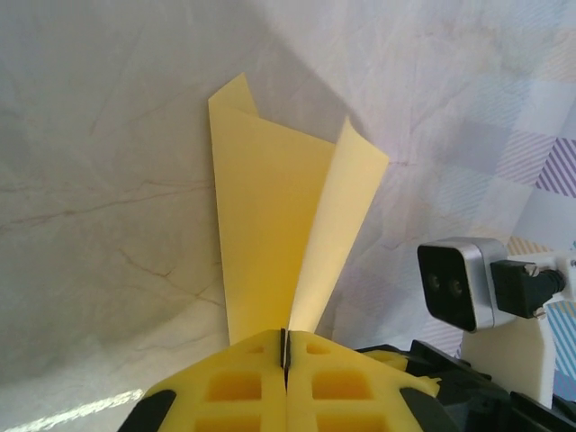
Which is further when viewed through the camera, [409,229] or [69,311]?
[409,229]

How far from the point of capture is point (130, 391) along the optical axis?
0.326 feet

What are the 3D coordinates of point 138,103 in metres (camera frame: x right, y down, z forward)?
(-0.030, -0.023, 0.072)

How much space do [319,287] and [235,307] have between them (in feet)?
0.151

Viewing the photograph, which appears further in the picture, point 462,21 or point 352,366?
point 462,21

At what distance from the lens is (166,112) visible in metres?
0.077

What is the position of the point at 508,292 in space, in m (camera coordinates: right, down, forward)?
(0.099, 0.033, 0.153)

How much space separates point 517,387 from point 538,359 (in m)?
0.018

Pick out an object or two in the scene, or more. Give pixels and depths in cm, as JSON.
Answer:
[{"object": "yellow creased paper sheet", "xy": [270, 234], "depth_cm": 11.5}]

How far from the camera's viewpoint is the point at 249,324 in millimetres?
122

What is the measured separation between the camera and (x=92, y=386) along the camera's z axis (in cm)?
8.9

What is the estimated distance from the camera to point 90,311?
0.082 m

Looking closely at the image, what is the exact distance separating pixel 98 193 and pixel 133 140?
0.013 meters

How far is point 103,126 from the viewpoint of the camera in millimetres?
69

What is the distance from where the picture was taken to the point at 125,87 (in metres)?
0.069

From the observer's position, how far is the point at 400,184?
0.179 metres

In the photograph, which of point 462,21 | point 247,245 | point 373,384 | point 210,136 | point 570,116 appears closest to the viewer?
point 373,384

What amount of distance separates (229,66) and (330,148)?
51 millimetres
